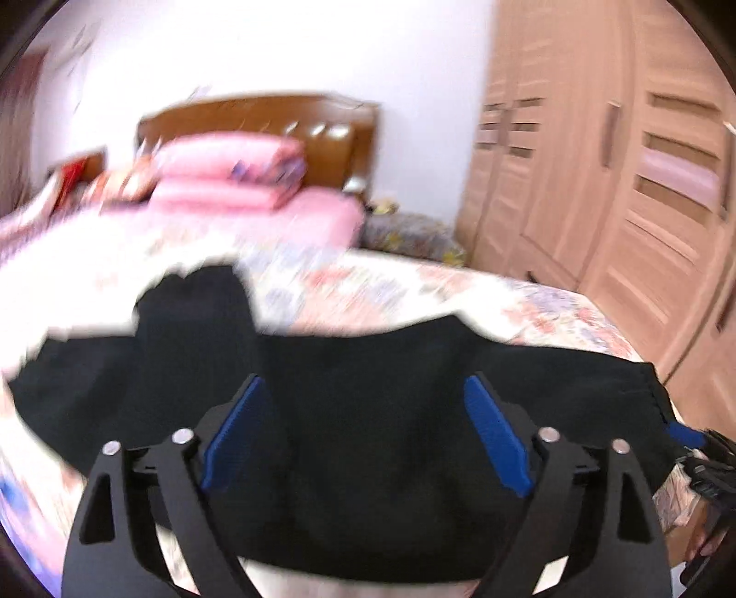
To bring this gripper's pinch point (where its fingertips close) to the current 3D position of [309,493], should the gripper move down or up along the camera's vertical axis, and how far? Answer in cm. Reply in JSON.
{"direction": "down", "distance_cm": 10.2}

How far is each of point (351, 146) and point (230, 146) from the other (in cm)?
72.0

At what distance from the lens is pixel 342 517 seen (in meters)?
0.160

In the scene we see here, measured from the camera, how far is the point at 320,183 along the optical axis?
1.523 metres

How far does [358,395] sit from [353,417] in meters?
0.026

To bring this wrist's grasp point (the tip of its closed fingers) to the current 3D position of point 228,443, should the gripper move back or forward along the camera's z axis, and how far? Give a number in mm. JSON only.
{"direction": "back", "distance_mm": 51}

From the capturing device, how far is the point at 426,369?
294mm

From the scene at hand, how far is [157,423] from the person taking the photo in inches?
7.33

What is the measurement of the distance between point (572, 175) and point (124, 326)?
114.3 centimetres

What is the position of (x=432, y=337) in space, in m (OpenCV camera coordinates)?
(0.077, 0.038, 0.320)

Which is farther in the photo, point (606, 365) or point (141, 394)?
point (606, 365)

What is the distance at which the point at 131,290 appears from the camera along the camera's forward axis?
1.145ft

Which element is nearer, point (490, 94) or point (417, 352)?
point (417, 352)

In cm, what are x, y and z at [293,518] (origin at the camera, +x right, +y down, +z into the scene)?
(-4.9, 14.6, 15.0)

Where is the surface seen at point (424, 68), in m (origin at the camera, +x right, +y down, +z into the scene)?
(0.352, -1.416, 1.251)

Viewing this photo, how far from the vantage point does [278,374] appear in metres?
0.263

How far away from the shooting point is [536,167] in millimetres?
868

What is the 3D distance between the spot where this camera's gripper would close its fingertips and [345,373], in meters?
0.154

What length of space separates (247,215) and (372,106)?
0.999 meters

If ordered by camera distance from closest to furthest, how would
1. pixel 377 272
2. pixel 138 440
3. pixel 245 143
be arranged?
pixel 138 440
pixel 377 272
pixel 245 143

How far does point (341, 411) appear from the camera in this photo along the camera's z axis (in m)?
0.243

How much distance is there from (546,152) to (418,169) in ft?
3.074

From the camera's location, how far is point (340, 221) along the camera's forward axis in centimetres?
112.2

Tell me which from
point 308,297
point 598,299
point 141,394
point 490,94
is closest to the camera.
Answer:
point 141,394

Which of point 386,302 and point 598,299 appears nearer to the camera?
point 386,302

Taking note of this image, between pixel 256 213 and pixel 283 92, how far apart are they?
97.7 cm

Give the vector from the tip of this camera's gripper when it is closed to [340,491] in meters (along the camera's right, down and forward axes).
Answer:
(-0.019, 0.104, 0.049)
